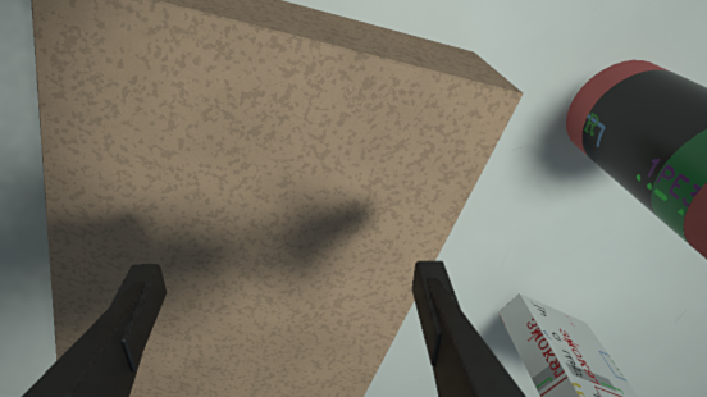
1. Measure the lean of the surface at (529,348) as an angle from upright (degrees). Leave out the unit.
0
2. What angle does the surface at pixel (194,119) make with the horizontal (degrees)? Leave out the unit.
0
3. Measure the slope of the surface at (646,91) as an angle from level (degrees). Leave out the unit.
90
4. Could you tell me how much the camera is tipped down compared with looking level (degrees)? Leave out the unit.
54
